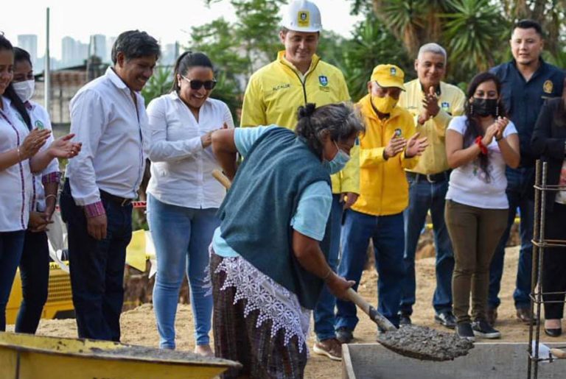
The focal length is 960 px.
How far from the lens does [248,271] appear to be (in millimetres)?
4402

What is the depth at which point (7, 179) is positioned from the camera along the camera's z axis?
5039 millimetres

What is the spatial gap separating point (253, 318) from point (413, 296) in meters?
3.17

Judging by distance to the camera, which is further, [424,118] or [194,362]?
[424,118]

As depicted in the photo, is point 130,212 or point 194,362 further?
point 130,212

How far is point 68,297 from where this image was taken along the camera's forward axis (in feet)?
28.5

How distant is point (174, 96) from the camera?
6.05m

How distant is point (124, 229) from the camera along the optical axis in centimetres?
558

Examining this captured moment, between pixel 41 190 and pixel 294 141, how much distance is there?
1.78 meters

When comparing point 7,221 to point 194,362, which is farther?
point 7,221

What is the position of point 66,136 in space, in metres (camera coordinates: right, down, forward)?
(-1.15, -0.28, 5.14)

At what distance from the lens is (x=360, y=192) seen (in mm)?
6637

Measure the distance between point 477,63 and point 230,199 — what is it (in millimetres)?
13780

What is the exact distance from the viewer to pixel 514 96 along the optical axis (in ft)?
23.6

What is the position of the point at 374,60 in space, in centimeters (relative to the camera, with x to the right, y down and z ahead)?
(181, -256, 1914)

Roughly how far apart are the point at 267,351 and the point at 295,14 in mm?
2524

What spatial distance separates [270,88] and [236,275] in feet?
6.67

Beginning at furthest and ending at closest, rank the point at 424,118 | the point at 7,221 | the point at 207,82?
1. the point at 424,118
2. the point at 207,82
3. the point at 7,221

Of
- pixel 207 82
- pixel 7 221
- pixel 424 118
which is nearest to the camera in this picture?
pixel 7 221

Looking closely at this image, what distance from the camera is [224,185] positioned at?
5.52m

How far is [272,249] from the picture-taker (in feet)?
14.3

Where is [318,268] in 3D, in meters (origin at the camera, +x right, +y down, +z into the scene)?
(0.16, 0.36, 4.36)

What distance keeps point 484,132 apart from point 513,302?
2.37 meters
